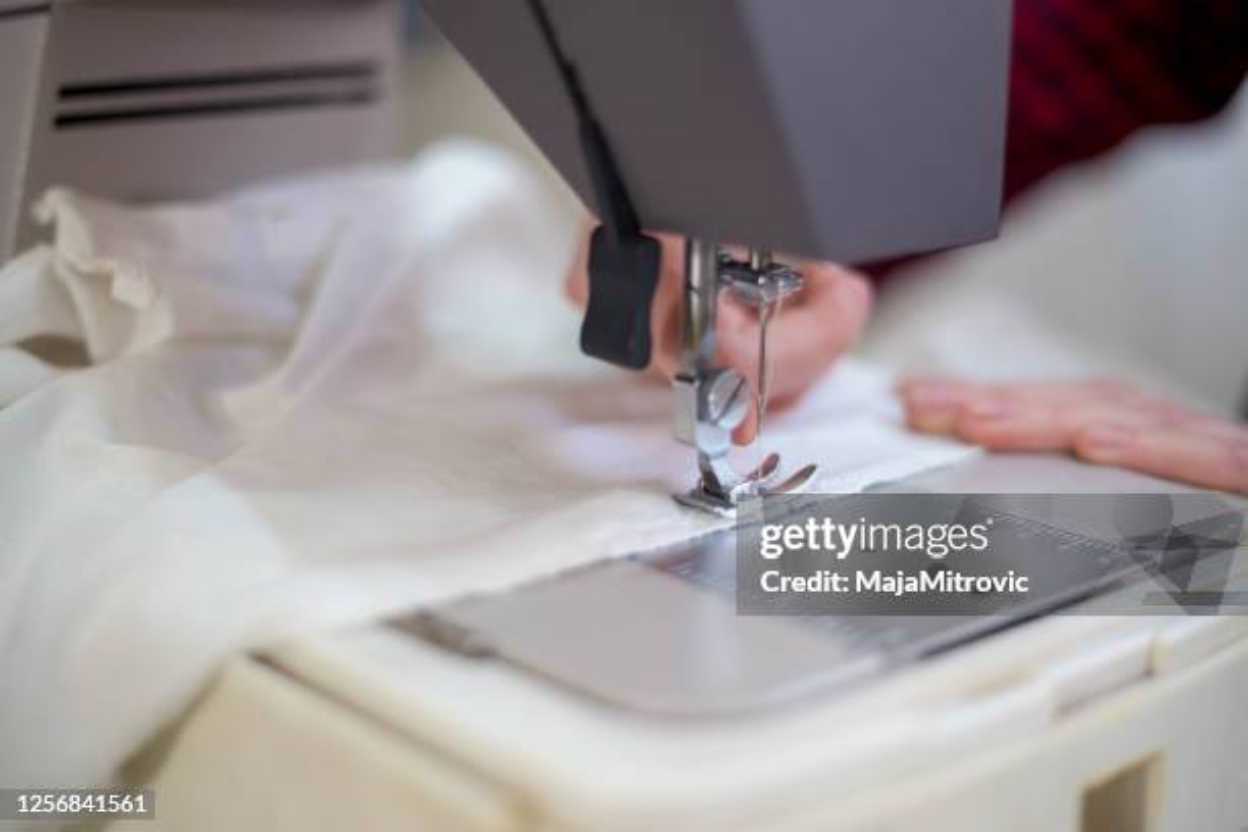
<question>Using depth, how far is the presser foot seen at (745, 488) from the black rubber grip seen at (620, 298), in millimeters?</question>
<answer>47</answer>
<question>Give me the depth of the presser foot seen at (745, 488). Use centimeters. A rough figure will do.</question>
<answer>46</answer>
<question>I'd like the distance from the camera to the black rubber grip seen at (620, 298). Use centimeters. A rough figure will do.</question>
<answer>45</answer>
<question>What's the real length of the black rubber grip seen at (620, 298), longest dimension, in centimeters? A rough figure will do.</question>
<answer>3</answer>
